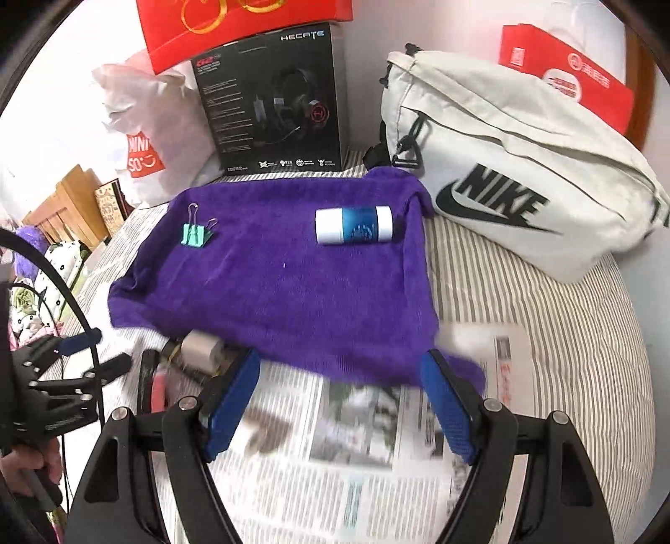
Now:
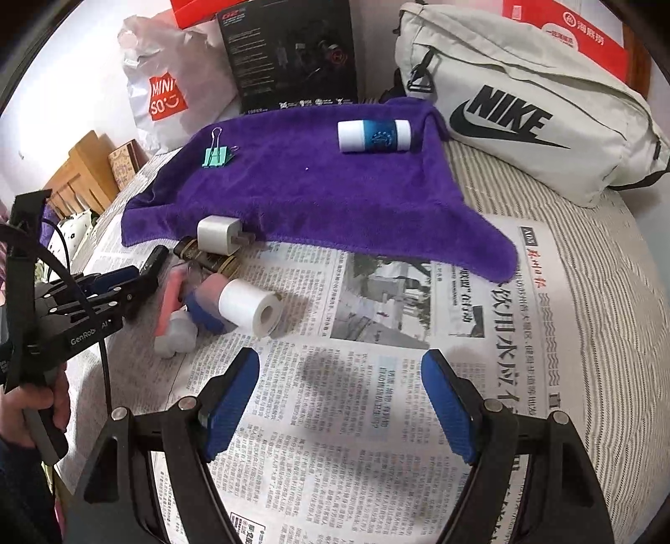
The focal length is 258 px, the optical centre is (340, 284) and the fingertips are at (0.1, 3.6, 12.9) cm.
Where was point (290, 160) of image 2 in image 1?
[269, 248]
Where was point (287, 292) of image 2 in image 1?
[270, 414]
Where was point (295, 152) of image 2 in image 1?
[274, 238]
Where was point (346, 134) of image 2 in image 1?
[324, 227]
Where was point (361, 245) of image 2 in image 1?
[335, 373]
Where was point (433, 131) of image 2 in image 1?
[417, 217]
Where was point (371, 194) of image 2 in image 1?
[349, 304]
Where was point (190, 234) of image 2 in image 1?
[175, 337]
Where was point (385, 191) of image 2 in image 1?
[363, 303]
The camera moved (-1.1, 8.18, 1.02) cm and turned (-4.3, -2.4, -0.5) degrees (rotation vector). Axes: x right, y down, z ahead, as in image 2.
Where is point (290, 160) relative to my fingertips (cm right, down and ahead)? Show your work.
In image 1: (269, 248)
Lens distortion: too large to triangulate
Depth ≈ 26.3 cm
Right of the camera ≈ -5.7 cm
Down from the camera ≈ -14.1 cm
From the fingertips = (right, down, depth) - fingertips = (-5.7, -14.1, 26.3) - (0.1, 3.6, 12.9) = (-5.8, -17.7, 13.4) cm
Would closing now pinch that exact spot? no
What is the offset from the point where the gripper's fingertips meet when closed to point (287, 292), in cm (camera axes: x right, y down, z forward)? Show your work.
In image 1: (270, 414)
Lens distortion: too large to triangulate
Depth ≈ 17.6 cm
Right of the camera = (x - centre x) × depth / focal length = (287 - 340) × 17.6 / 258 = -3.6 cm
Down from the camera = (y - centre y) × depth / focal length = (292 - 284) × 17.6 / 258 = 0.5 cm
From the fingertips = (right, down, depth) - fingertips = (-3.6, 0.5, 17.6) - (0.1, 3.6, 12.9) = (-3.7, -3.1, 4.7) cm
Would closing now pinch that exact spot? no
